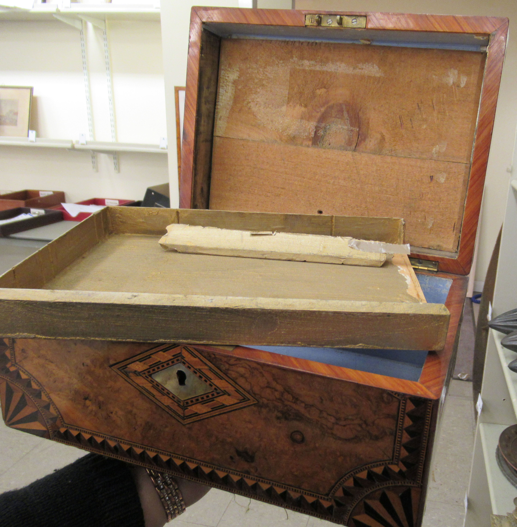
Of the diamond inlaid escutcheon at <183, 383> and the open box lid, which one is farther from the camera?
The open box lid
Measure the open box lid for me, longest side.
25.2 cm
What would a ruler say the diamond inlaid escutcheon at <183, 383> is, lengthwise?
8.8 cm
